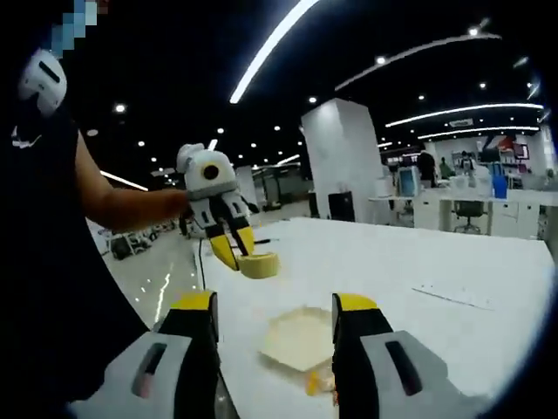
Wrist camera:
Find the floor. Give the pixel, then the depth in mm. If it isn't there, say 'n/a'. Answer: [160, 283], 2809 millimeters
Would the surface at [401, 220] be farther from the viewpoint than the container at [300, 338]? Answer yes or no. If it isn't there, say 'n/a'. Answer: Yes
